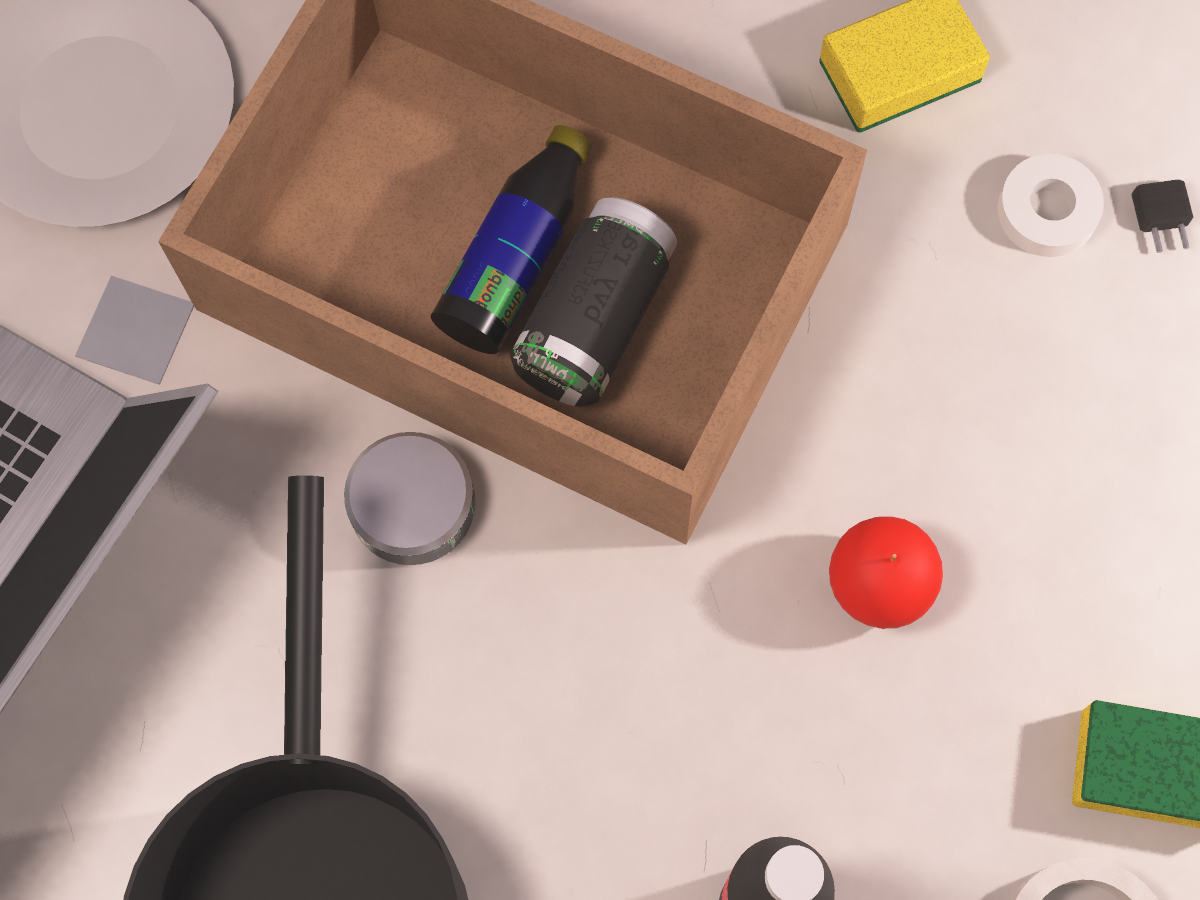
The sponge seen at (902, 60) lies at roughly 1.41 m from the camera.
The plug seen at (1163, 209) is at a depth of 1.39 m.
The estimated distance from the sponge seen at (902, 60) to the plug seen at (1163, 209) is 0.21 m.
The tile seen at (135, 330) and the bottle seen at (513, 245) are 0.27 m apart.
